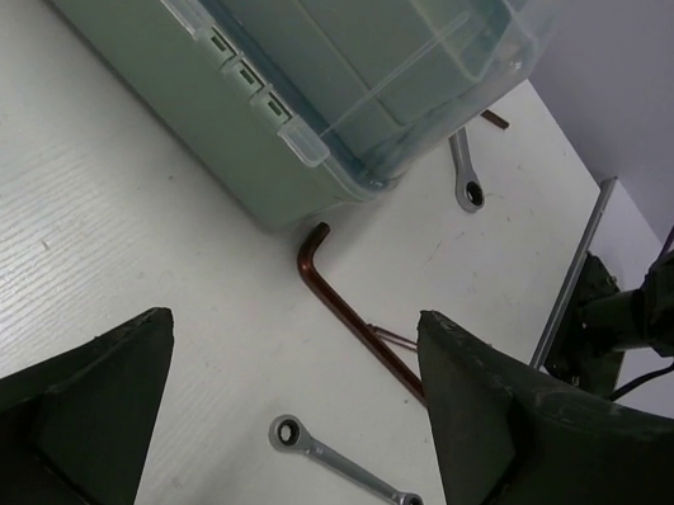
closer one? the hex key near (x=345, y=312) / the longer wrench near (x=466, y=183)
The hex key is the nearer one.
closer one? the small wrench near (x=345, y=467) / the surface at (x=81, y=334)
The surface at (x=81, y=334) is the nearer one.
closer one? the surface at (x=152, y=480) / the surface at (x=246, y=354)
The surface at (x=152, y=480) is the nearer one.
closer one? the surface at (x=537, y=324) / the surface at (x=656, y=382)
The surface at (x=537, y=324) is the nearer one.
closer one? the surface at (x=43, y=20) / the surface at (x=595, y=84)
The surface at (x=43, y=20) is the nearer one.
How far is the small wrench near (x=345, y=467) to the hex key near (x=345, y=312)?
About 0.108 m.
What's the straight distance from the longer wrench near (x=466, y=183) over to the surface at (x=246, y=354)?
About 0.307 m, straight-line.
